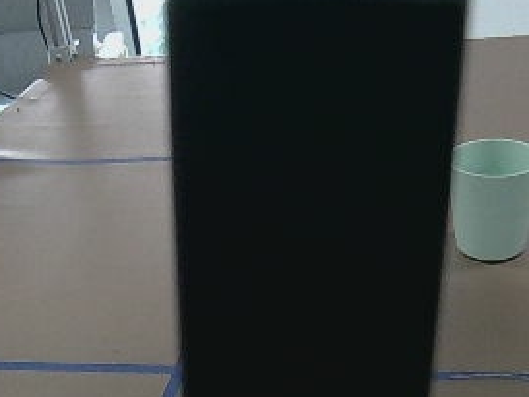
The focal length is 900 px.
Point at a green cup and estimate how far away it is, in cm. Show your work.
Pixel: (495, 184)
Endpoints: (497, 140), (497, 262)
Size in pixels = 262 - 140 = 122 px
Actual size ≈ 10.4 cm
Depth = focal length * actual size / size in pixels = 900 * 10.4 / 122 = 76.7 cm
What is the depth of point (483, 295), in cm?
72.1
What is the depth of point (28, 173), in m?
1.03
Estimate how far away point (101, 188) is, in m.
0.97
